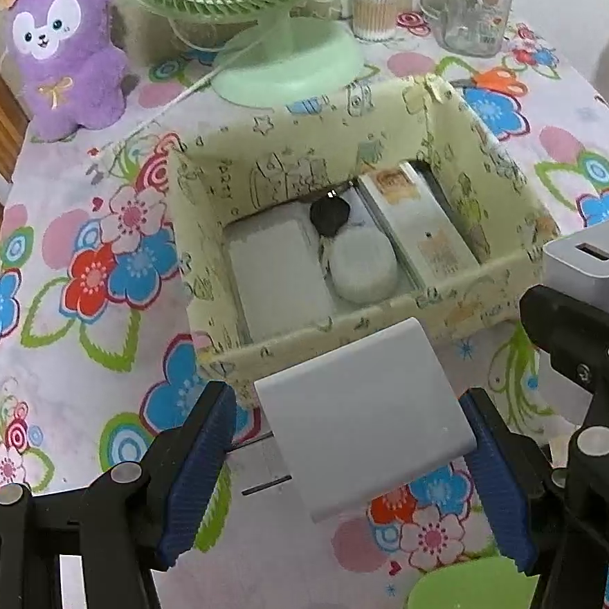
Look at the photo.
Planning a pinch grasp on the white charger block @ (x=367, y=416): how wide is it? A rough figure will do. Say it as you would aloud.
Two inches.
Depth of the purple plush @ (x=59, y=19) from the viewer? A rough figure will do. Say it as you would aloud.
Twelve inches.
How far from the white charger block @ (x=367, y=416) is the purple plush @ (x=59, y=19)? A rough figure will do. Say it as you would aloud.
Eighteen inches.
